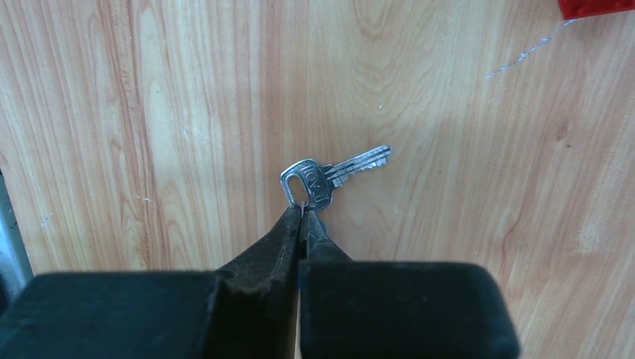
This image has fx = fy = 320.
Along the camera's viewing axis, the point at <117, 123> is 141 mm out.
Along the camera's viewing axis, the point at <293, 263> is 93 mm out.
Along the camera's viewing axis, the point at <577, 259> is 176 mm out.
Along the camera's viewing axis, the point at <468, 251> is 171 mm out.
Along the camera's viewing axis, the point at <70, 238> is 160 mm out.
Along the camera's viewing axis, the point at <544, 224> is 167 mm out.
